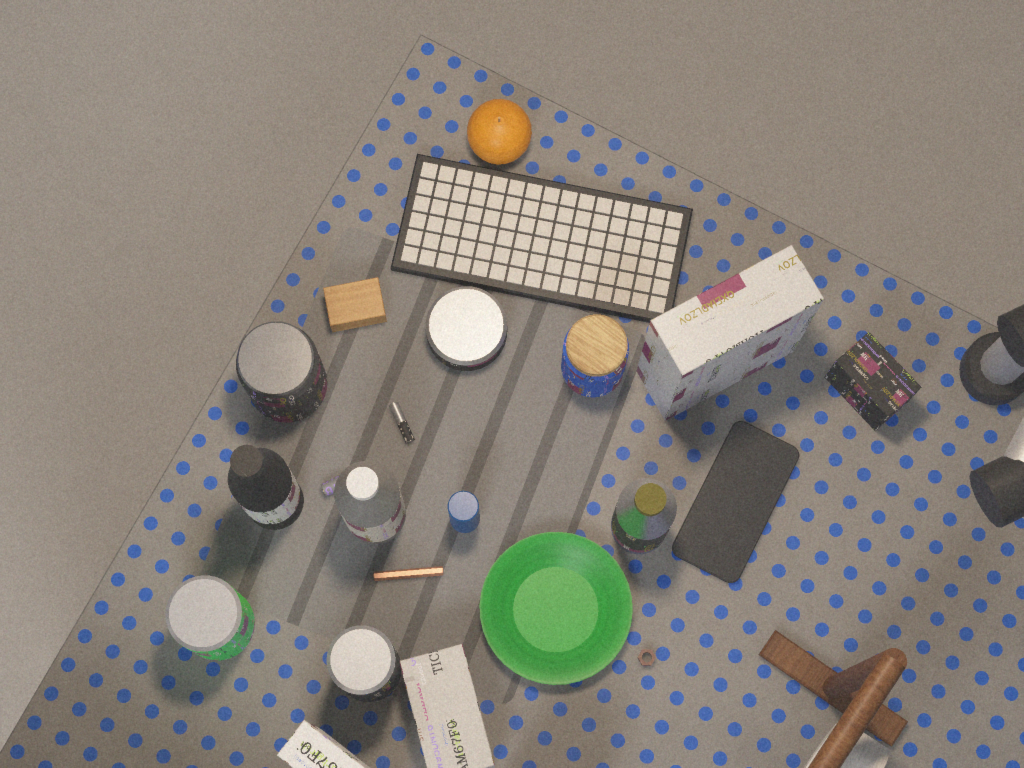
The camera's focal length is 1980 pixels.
the bottle at (370, 502) z distance from camera: 6.2 ft
the bottle at (370, 502) → the can at (364, 663) length: 0.5 ft
camera proximity the can at (364, 663) vs the spot at (323, 177): the can at (364, 663)
depth reading for the plate at (556, 608): 6.6 ft
more distant of the spot at (616, 243) / the spot at (915, 112): the spot at (915, 112)
sensor-to-spot at (260, 513) distance: 6.4 ft
